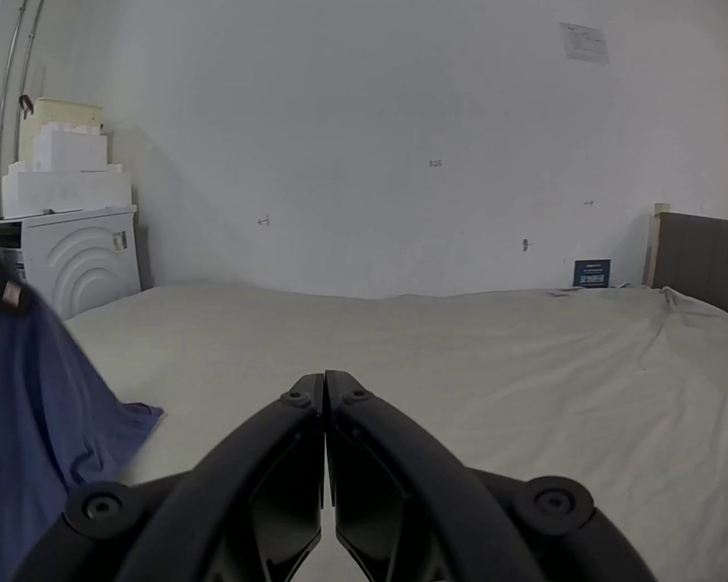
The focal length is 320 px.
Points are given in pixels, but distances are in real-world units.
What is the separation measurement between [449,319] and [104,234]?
4.185 feet

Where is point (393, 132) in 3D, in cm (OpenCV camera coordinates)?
(11.1, -54.3, 100.9)

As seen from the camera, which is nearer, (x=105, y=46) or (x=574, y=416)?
(x=574, y=416)

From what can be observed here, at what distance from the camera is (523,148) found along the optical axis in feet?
3.184

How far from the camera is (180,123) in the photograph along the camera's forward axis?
1080 millimetres

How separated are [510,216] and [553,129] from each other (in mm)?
370

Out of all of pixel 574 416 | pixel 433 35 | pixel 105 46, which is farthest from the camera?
pixel 105 46

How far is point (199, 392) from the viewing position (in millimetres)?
518

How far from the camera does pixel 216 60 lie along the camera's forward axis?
0.977m

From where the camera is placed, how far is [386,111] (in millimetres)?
988

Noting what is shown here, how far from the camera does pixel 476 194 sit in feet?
3.409

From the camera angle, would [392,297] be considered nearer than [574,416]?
No

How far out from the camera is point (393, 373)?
627 mm

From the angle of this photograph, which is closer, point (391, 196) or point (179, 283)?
point (391, 196)

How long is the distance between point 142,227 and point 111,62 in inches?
38.39

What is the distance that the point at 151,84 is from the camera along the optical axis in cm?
103.5

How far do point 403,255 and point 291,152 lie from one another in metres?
0.560

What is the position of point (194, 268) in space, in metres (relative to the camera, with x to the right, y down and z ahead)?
(-0.741, -0.079, 1.265)

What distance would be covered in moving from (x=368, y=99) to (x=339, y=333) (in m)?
0.797

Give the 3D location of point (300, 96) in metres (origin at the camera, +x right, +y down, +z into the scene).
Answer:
(-0.223, -0.709, 0.999)

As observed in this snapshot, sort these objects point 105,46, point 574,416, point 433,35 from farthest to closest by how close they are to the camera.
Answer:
point 105,46 > point 433,35 > point 574,416

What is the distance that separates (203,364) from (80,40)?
2.185 meters

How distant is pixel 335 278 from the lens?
1.183 m
